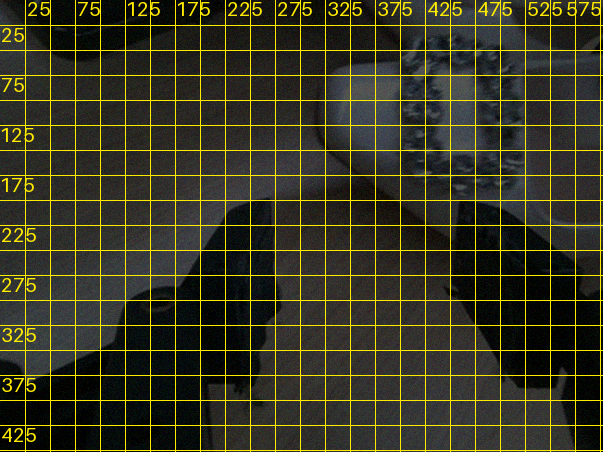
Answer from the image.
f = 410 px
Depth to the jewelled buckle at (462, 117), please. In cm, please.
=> Its depth is about 14.3 cm.
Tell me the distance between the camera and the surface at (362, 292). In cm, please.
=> 17.4 cm, roughly.
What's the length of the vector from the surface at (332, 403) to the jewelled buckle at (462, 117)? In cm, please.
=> I get 11.5 cm.
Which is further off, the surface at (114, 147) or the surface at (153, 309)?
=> That's the surface at (114, 147).
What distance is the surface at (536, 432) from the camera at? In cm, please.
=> Estimated at 17.4 cm.
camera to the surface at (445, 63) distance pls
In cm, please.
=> 14.5 cm from the camera.
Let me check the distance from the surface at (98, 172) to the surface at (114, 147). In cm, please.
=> The distance is about 1.2 cm.
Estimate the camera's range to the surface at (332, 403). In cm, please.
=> Depth: 15.2 cm.
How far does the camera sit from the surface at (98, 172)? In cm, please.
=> Roughly 15.8 cm from the viewpoint.
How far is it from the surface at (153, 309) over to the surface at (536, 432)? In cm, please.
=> Just about 18.3 cm.
